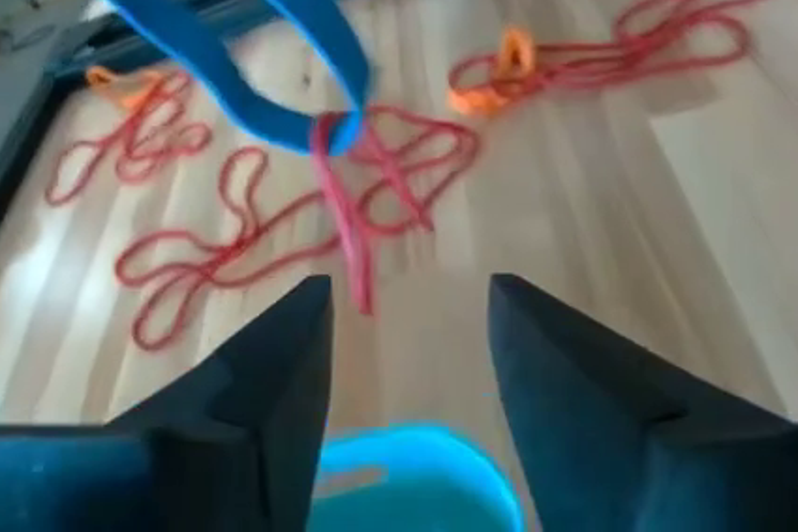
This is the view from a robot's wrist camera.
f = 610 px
Prompt: Approach-axis distance from fingertips to the teal basket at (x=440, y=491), please.
A: 2.0 centimeters B: 7.6 centimeters C: 3.9 centimeters
Response: C: 3.9 centimeters

Prompt: How much should the hand move up or down, in its own frame, to line up with the teal basket?
A: 8.3 centimeters up B: 8.3 centimeters down
Response: B: 8.3 centimeters down

Prompt: L/R offset to the teal basket from the tips?
Response: 1.2 centimeters to the right

